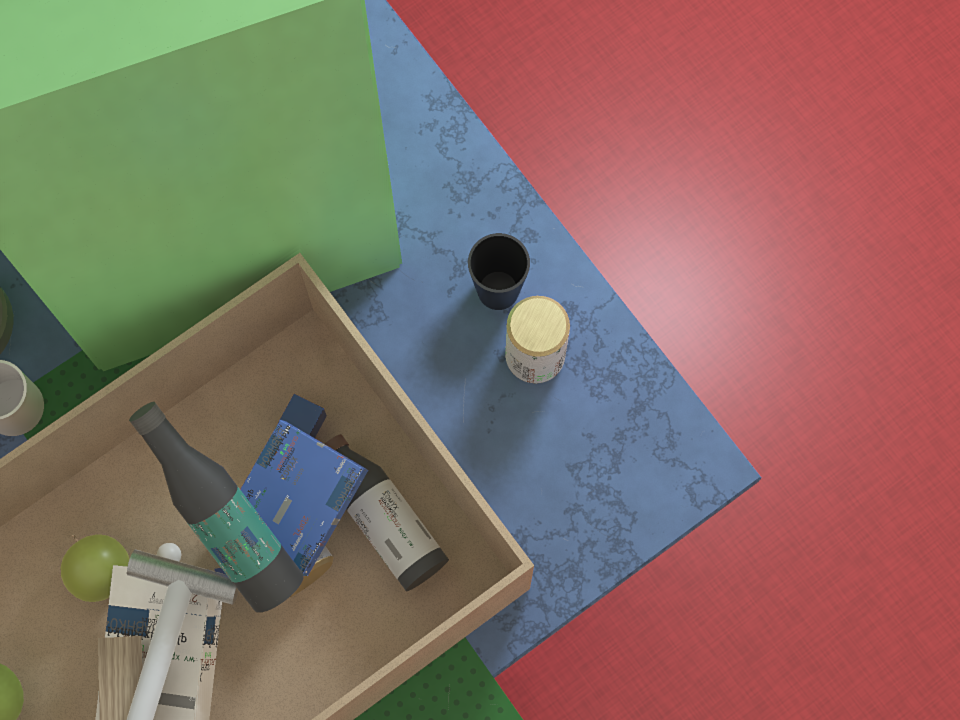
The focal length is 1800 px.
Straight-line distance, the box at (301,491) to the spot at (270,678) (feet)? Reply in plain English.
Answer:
Straight line: 0.7 ft.
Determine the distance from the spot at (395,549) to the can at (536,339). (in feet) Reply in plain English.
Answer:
About 0.9 ft, straight-line.
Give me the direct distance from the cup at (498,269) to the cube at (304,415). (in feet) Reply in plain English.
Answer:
approx 0.9 ft
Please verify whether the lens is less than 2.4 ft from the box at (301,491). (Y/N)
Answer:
N
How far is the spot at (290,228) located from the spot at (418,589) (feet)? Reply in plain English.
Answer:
That's roughly 1.4 ft.
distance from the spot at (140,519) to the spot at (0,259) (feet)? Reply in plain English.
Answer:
Approximately 1.1 ft.
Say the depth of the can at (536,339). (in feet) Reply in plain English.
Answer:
It's 6.1 ft away.
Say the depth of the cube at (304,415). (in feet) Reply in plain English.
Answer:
That's 6.4 ft.
